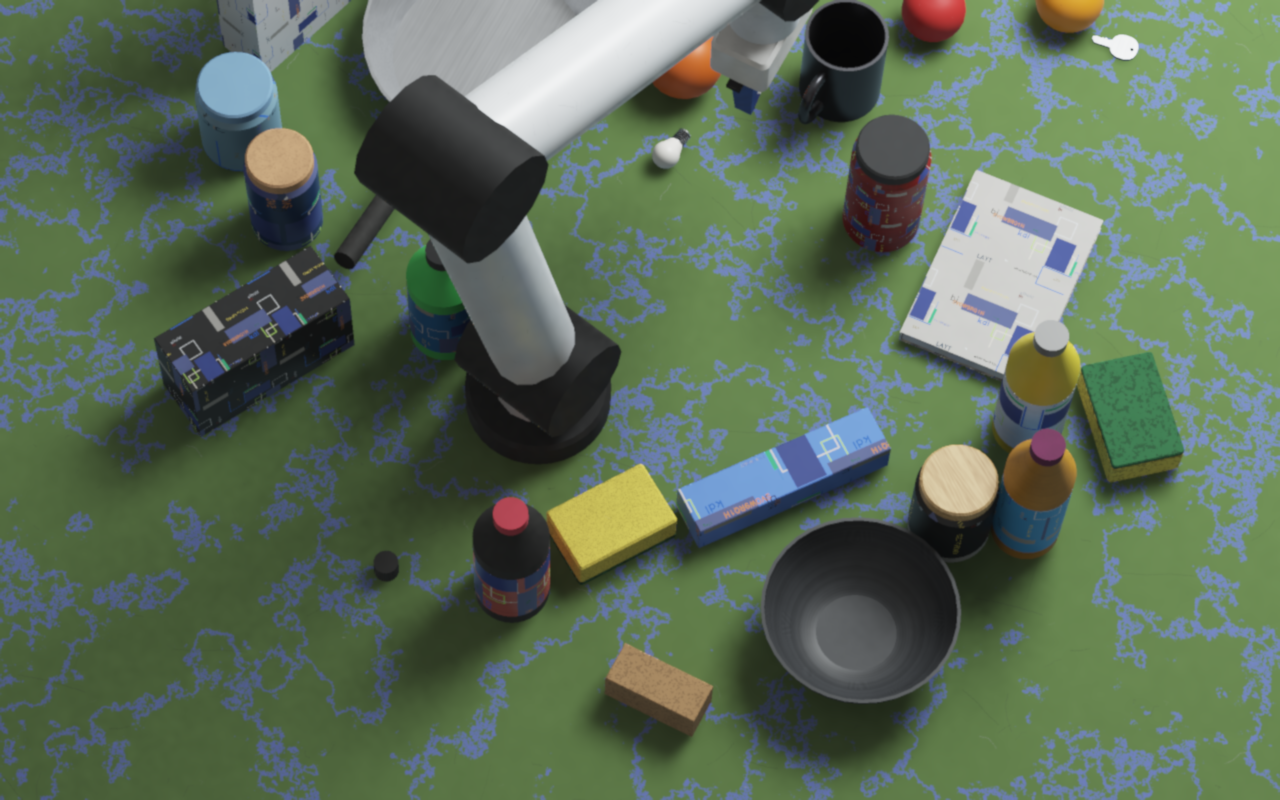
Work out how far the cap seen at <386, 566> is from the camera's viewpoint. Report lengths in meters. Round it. 3.4
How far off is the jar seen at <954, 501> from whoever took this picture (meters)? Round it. 3.3
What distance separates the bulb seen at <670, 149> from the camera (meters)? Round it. 3.5
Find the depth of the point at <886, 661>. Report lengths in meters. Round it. 3.3
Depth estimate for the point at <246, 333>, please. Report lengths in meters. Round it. 3.4
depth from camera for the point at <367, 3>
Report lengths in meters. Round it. 3.6
